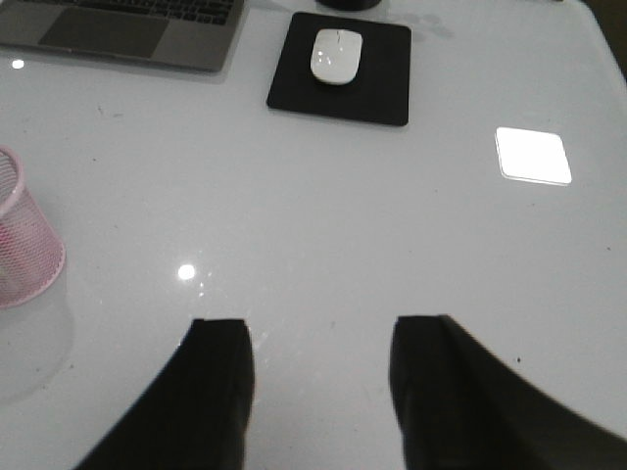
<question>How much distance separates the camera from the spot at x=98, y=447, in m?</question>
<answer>About 0.074m.</answer>
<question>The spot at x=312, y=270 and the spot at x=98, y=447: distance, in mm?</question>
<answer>About 353mm.</answer>
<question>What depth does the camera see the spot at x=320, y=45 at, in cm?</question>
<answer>About 59.8cm.</answer>
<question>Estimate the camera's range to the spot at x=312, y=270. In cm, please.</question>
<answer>About 42.6cm.</answer>
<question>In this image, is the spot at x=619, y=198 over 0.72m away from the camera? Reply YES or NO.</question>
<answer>NO.</answer>
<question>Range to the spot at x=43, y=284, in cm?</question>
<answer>About 39.5cm.</answer>
